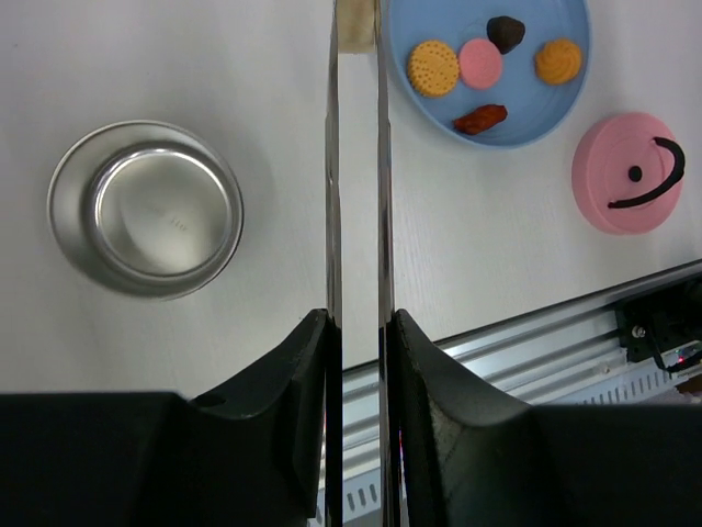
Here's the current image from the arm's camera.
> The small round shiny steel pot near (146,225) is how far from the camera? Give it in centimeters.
It's roughly 33.0 cm from the lens.
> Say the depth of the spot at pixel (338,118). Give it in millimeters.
Its depth is about 365 mm.
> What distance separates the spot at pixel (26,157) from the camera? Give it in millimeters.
About 311 mm from the camera.
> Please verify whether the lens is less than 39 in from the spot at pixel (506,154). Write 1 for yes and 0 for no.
1
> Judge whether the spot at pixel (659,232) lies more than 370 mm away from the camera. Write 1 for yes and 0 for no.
1
